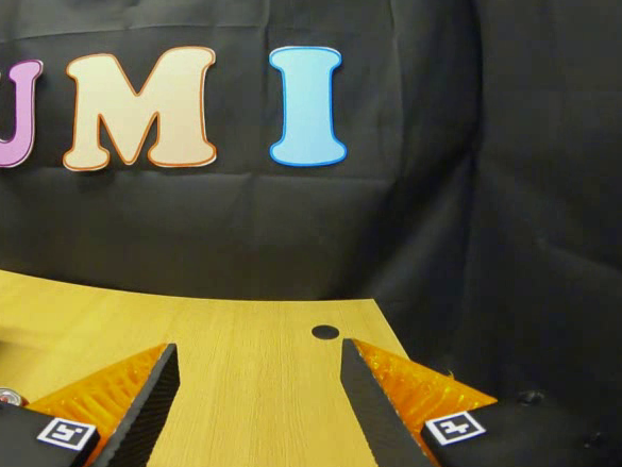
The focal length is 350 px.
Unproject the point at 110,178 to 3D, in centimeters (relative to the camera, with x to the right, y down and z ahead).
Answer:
(-46.5, -13.7, 67.6)

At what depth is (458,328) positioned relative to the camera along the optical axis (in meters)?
0.862

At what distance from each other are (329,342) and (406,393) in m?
0.569

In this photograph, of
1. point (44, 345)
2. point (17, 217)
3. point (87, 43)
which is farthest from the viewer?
point (17, 217)

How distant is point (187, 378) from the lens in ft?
1.586

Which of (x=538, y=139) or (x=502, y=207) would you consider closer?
(x=538, y=139)

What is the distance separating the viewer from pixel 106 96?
616mm

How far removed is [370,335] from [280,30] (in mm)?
802

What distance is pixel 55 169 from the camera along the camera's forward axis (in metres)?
0.639

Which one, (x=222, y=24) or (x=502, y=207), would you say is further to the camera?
(x=502, y=207)

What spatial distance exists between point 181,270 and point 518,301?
0.811 m

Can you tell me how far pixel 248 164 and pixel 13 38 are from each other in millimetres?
812

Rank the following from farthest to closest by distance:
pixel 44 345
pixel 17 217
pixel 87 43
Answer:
pixel 17 217 → pixel 87 43 → pixel 44 345

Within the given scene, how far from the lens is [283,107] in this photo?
705mm

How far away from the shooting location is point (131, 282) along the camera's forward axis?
76.0 centimetres

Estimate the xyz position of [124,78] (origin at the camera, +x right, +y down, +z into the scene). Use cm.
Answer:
(-42.2, -40.0, 61.3)

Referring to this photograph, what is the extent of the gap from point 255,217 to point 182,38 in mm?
514

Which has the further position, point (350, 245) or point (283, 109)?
point (350, 245)

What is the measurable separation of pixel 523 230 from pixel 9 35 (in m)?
1.459

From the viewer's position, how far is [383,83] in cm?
71.6

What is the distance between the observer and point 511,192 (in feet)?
2.289

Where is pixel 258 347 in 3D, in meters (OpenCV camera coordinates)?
(-0.092, 0.248, 0.608)

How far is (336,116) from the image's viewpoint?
2.383 ft
